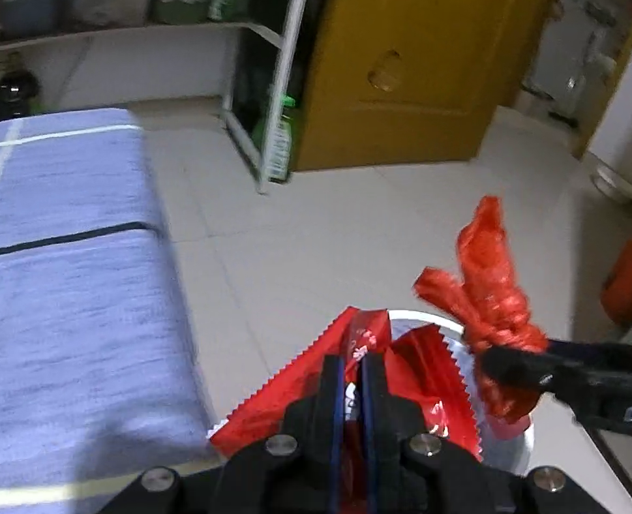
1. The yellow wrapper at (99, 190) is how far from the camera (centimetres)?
Not in view.
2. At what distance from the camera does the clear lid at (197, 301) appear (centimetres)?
Not in view.
3. Depth reading at the tiled floor at (357, 218) (centimetres)?
About 103.4 cm.
4. Depth comparison between the flat red snack wrapper at (422, 381) and the spot at (535, 79): which is farther?
The spot at (535, 79).
5. Point to any bag, then give the depth in centimetres.
(487, 283), 19.5 cm
